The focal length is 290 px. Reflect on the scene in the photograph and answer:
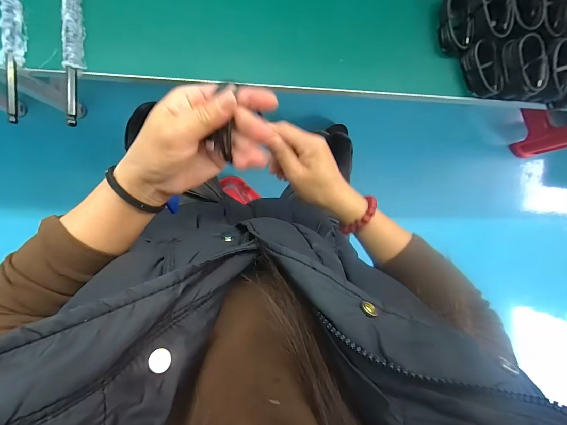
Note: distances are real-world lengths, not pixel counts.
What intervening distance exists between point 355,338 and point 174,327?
0.328 feet

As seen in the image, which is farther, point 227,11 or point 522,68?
point 227,11

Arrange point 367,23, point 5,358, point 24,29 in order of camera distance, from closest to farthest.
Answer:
1. point 5,358
2. point 24,29
3. point 367,23

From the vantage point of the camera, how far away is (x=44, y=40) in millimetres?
319

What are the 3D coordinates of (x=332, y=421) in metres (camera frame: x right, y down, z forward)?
(0.026, 0.114, 0.160)

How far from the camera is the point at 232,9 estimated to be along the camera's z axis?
1.524 feet

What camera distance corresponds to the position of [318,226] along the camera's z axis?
44.9 cm

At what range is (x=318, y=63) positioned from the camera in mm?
484

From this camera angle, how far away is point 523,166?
111.0 centimetres

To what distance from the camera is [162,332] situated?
0.14 meters

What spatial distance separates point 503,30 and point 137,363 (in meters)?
0.50

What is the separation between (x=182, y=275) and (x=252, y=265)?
6.5 centimetres

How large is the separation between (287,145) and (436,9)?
28.4 centimetres

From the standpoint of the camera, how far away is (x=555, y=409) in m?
0.14

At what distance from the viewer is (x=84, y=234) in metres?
0.25

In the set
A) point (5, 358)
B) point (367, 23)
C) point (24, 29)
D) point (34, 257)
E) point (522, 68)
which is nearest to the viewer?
point (5, 358)

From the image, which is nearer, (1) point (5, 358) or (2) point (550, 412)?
(1) point (5, 358)

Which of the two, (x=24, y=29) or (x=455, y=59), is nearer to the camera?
(x=24, y=29)

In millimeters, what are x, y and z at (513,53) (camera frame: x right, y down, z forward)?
(287, -200, 364)

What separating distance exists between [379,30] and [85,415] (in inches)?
20.43

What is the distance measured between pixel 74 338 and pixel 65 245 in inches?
7.18

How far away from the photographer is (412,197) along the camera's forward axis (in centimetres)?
181.9

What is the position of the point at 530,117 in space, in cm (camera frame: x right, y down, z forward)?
(83.9, -32.4, 99.2)
